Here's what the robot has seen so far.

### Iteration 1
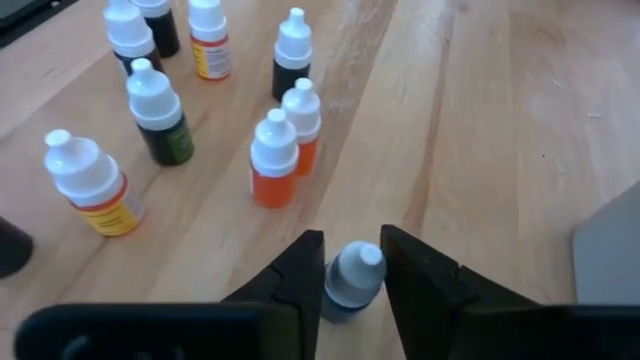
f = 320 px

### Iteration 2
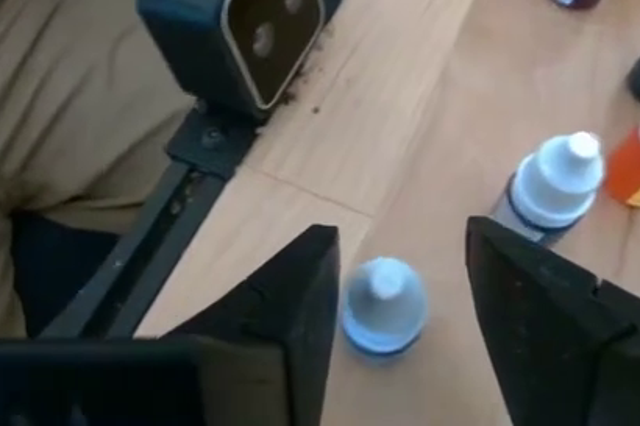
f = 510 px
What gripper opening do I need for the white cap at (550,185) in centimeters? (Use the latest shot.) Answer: About 1.7 centimetres
